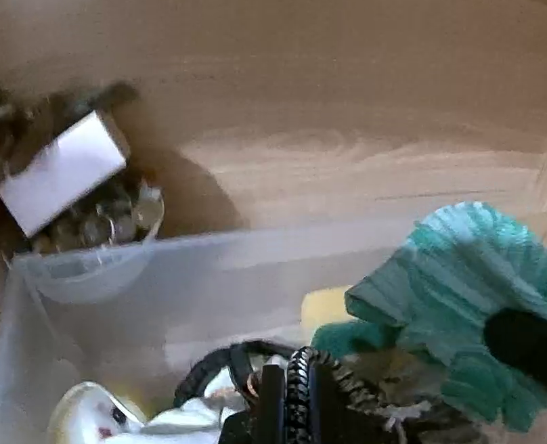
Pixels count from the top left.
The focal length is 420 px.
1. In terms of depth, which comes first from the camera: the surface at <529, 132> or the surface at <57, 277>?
The surface at <57, 277>.
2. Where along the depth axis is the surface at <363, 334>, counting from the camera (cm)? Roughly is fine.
Approximately 15 centimeters.
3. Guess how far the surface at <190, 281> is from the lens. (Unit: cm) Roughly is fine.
Approximately 20 centimeters.
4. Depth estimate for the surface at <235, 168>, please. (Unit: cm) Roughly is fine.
Approximately 31 centimeters.
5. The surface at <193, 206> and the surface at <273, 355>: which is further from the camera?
The surface at <193, 206>.
